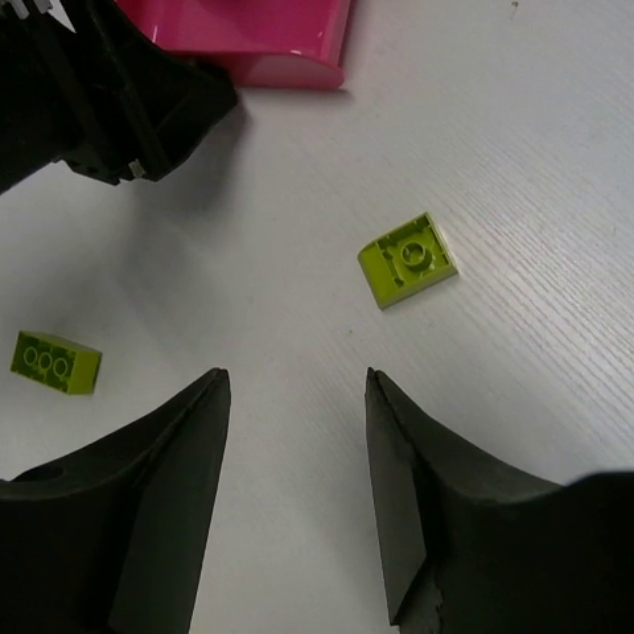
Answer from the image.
> if the hand moves 240 millimeters straight ahead, does it still fall short of the lime yellow-green lego seen at column 407, row 258
(a) No
(b) Yes
a
